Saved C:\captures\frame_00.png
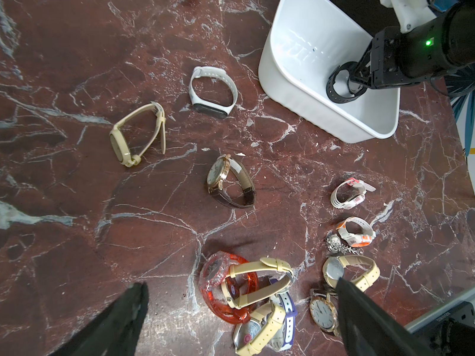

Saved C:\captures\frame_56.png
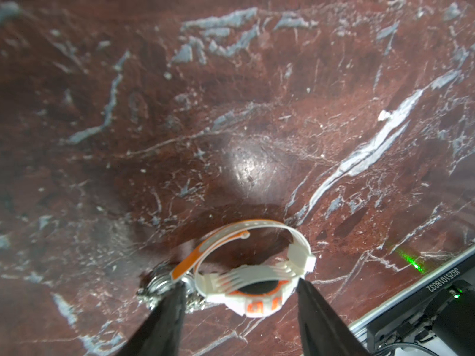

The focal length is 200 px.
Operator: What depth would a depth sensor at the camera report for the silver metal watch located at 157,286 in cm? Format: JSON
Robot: {"result_cm": 10.8}
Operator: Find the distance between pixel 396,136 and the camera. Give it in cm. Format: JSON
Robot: {"result_cm": 12.2}
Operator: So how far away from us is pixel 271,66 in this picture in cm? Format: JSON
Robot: {"result_cm": 8.4}
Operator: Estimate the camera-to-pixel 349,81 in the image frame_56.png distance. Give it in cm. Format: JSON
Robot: {"result_cm": 9.8}
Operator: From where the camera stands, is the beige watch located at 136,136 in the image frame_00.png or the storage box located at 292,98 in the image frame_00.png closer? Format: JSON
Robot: {"result": "beige watch"}
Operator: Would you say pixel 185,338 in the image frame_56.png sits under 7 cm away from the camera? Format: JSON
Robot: {"result": false}
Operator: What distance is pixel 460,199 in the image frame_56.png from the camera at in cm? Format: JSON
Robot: {"result_cm": 17.5}
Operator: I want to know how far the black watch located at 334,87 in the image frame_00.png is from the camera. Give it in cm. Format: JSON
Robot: {"result_cm": 36.0}
